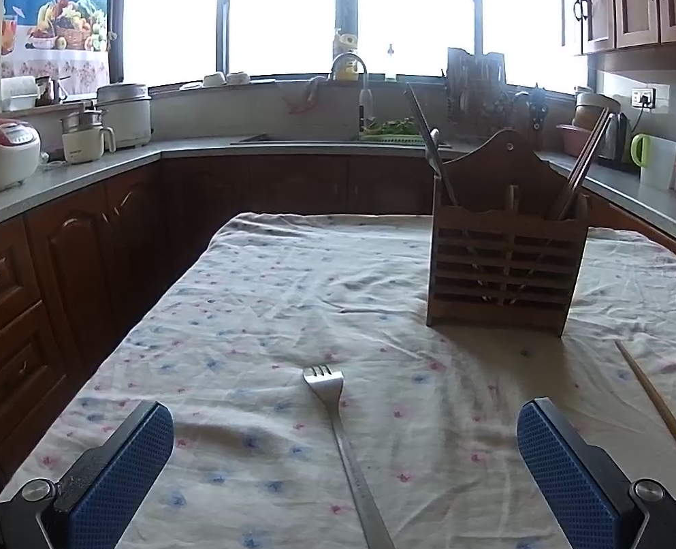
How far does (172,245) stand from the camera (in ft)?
5.165

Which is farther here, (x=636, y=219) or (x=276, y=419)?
(x=636, y=219)

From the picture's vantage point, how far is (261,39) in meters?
1.933

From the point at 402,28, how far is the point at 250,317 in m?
1.950

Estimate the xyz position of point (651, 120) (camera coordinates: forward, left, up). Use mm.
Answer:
(1310, -1306, 652)

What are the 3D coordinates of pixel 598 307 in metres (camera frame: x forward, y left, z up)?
(0.422, -0.303, -0.037)

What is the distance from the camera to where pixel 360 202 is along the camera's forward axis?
144.8 cm

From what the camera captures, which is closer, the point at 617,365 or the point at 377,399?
the point at 377,399

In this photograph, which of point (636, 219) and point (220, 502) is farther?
point (636, 219)

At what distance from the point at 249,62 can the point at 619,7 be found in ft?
5.803

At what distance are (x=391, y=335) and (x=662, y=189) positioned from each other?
1.187m

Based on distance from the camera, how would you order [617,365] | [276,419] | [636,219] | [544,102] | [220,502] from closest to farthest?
[220,502] < [276,419] < [617,365] < [636,219] < [544,102]

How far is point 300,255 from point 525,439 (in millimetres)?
474

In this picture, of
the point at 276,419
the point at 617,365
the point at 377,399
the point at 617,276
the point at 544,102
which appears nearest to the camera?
the point at 276,419

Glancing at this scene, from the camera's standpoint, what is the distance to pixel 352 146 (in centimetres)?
137.0

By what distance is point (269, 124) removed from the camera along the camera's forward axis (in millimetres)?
1890

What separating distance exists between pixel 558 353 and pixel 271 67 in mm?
2080

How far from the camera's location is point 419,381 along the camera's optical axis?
313 millimetres

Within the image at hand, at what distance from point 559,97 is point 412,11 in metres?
0.831

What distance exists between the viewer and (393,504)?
8.17 inches

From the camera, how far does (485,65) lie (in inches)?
61.58

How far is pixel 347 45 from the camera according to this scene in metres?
1.762

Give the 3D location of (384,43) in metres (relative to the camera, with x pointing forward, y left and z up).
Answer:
(1.851, -0.230, 1.140)
